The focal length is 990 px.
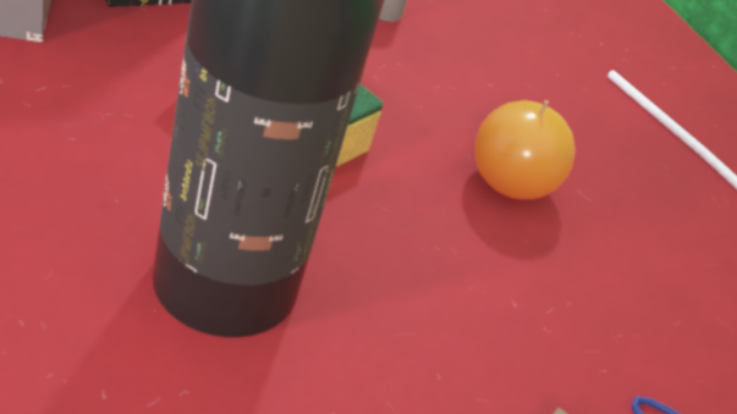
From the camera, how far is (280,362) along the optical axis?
0.494 metres

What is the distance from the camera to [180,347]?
486 mm

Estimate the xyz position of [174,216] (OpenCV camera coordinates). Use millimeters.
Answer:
(-89, 5, 461)

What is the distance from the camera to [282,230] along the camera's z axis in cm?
45.2

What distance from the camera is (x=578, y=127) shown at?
0.709m

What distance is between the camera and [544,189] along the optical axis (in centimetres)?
60.7

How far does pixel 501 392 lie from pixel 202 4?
25.4 cm

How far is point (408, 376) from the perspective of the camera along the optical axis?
50.6 cm

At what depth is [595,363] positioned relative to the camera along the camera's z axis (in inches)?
21.42

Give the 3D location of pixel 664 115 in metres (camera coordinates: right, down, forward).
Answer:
(0.224, -0.070, 0.738)

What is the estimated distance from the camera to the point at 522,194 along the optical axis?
609 millimetres

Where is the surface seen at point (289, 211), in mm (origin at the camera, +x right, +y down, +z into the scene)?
(-35, 2, 445)

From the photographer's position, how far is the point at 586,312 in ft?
1.876
